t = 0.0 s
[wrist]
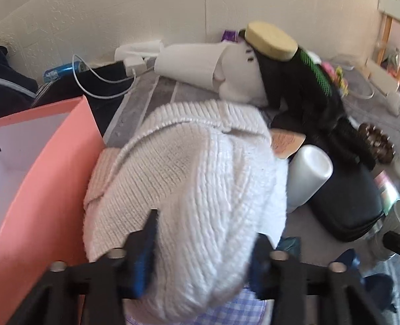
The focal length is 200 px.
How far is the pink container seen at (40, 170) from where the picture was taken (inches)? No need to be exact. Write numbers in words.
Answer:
Five inches.
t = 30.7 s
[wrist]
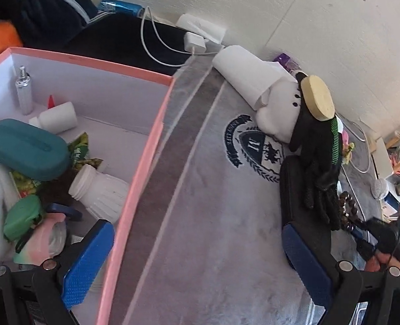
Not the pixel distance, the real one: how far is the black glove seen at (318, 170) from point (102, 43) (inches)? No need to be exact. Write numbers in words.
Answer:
Twenty-three inches.
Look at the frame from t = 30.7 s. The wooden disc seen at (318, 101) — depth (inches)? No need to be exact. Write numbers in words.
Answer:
Thirteen inches.
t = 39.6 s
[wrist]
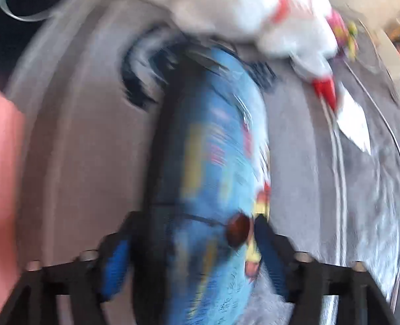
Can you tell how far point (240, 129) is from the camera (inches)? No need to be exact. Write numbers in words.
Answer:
Five inches.
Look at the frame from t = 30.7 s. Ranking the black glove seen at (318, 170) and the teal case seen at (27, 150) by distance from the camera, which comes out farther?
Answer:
The black glove.
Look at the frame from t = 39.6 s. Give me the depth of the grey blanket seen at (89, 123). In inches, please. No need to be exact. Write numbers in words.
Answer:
Seven inches.
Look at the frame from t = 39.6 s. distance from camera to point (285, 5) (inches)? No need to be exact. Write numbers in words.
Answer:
Seven inches.
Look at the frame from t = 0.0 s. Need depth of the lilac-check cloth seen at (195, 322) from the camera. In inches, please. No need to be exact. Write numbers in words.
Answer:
Four inches.
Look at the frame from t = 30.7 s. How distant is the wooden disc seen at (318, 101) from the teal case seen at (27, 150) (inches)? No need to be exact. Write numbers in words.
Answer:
Nineteen inches.
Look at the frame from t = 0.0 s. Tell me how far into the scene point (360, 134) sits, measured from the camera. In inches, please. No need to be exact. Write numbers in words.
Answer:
Nine inches.
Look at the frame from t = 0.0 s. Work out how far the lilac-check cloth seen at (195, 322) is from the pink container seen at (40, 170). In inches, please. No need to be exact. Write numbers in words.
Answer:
Six inches.
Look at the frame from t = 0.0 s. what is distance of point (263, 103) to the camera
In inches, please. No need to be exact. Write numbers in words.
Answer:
Thirteen inches.
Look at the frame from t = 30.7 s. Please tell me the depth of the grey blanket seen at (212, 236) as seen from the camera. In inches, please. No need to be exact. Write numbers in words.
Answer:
Eleven inches.
